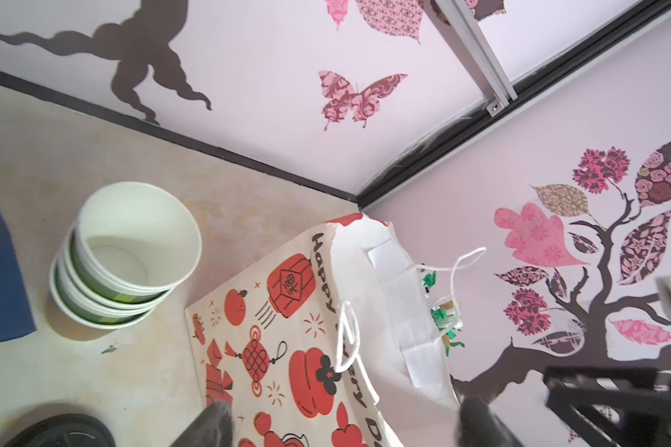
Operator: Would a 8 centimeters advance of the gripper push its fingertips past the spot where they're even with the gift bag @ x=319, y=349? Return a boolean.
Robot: false
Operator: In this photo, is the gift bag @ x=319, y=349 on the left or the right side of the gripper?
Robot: left
